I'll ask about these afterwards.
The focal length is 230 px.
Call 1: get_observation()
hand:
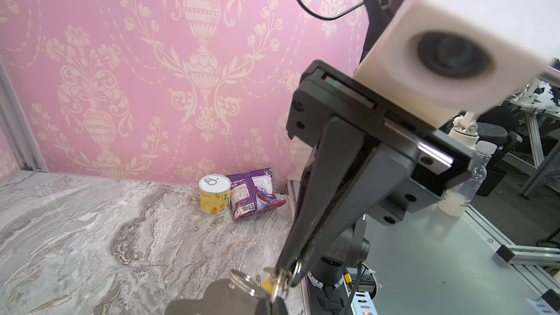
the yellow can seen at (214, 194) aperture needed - 2.8 inches.
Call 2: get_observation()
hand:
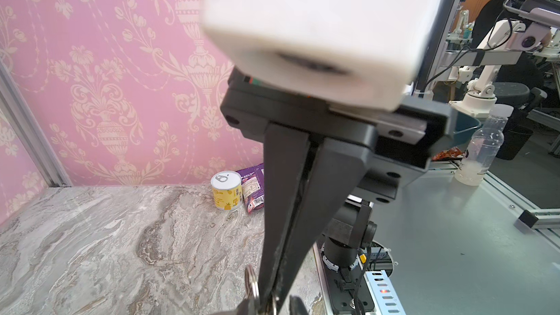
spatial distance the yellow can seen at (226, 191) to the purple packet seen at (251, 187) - 3.0 inches.
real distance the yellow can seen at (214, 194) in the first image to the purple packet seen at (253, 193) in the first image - 4.0 inches.
